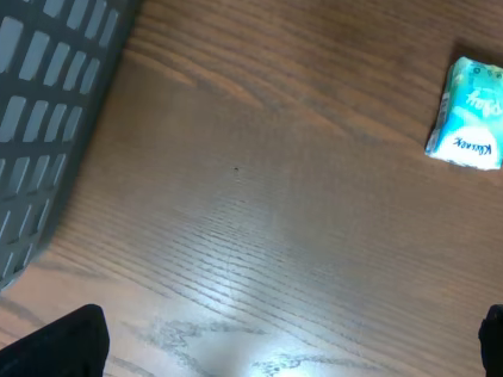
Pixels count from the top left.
Before approaching the packet at pixel (479, 102), how far must I move horizontally and vertically to be lined up (m)? Answer: 0.138 m right, then 0.007 m up
Estimate the sideways and vertical offset of the grey basket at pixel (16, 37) from the gripper's line of sight. Answer in m. Answer: 0.130 m left, then 0.058 m up
Along the tool's pointing axis, how far past the tip is the grey basket (m)? Answer: 0.124 m
What's the approach distance from the fingertips to the packet at pixel (479, 102) (m)? Answer: 0.211 m
